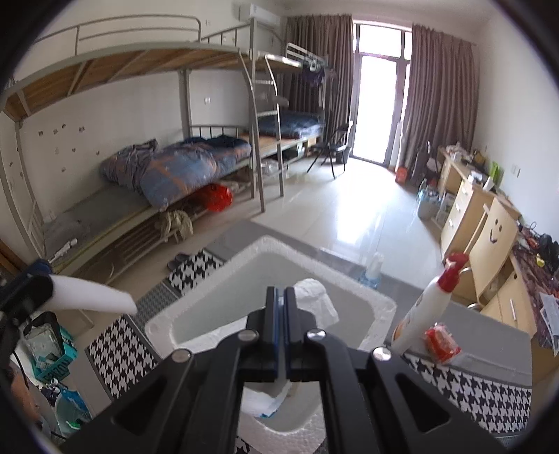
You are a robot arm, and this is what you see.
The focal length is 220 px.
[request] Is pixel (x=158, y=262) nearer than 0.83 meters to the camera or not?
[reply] no
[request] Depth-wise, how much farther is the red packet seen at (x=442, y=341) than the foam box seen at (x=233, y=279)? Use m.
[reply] 0.05 meters more distance.
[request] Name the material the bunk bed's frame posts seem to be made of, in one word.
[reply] Metal
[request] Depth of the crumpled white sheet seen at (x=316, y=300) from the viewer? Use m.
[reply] It's roughly 0.13 meters from the lens.
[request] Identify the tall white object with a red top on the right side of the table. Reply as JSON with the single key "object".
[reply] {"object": "bottle"}
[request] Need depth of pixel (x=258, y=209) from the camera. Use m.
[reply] Looks like 2.03 meters.
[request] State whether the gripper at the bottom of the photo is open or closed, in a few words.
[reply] Closed, or nearly so
